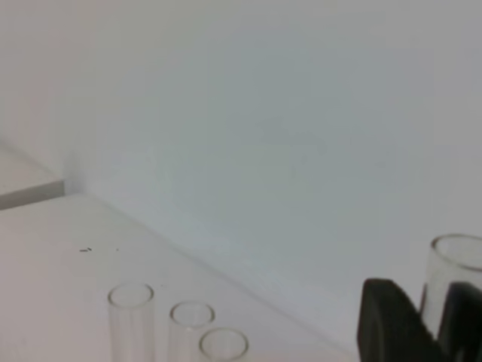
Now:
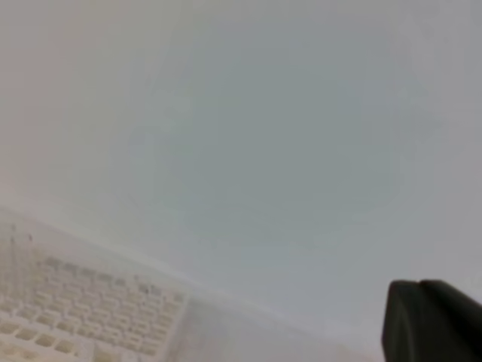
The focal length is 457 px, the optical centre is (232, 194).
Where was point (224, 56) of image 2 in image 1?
out of view
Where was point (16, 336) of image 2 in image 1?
out of view
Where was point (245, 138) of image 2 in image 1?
out of view
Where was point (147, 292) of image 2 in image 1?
out of view
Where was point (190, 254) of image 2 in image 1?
out of view
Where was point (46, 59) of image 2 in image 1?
[346, 44]
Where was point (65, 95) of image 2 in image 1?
[372, 103]
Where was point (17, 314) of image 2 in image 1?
out of view
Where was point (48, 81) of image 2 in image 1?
[343, 81]
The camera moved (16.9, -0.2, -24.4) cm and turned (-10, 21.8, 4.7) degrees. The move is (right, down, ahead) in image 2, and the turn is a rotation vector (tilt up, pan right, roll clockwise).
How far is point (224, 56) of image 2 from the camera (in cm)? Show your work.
In image 1: out of view, so can't triangulate
Depth by eye ≈ 47.4 cm
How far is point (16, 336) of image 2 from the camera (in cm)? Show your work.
In image 1: out of view, so can't triangulate
Depth by eye ≈ 41.7 cm
